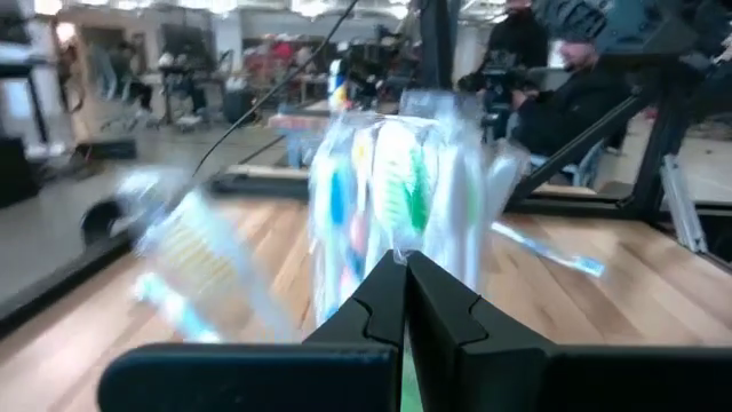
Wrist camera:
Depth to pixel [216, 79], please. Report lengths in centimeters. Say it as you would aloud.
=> Four hundred twenty-eight centimetres
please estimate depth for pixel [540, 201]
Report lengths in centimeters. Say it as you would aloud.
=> Sixty-one centimetres
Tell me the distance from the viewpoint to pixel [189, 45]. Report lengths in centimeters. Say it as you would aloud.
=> Four hundred thirteen centimetres
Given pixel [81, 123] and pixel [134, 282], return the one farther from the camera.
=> Pixel [81, 123]
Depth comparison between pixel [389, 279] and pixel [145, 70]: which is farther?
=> Pixel [145, 70]
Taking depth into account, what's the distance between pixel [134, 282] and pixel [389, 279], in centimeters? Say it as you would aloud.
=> Thirty-nine centimetres
